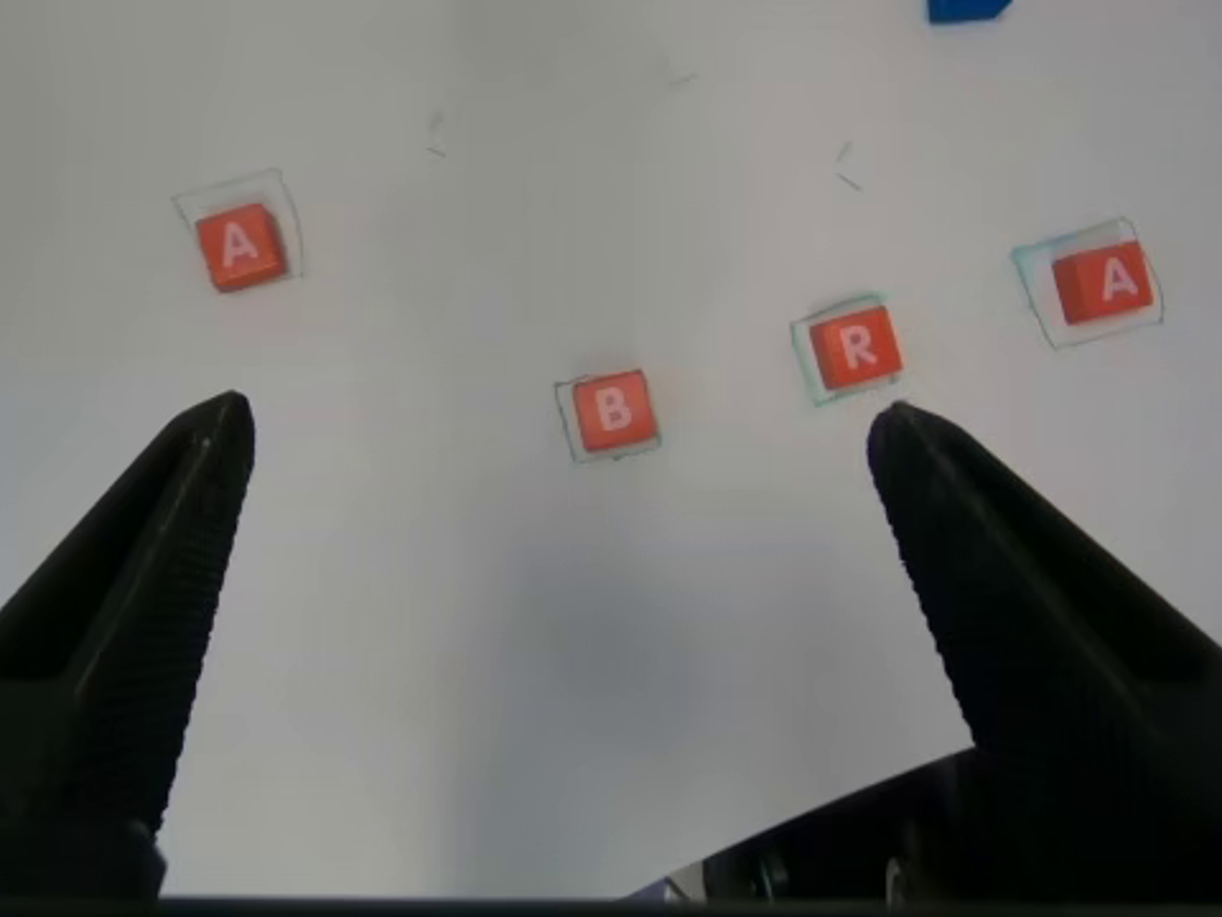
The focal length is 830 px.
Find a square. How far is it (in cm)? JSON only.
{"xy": [1085, 271], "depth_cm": 35.3}
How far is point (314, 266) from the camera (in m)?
0.365
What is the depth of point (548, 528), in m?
0.364
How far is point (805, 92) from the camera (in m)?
0.368
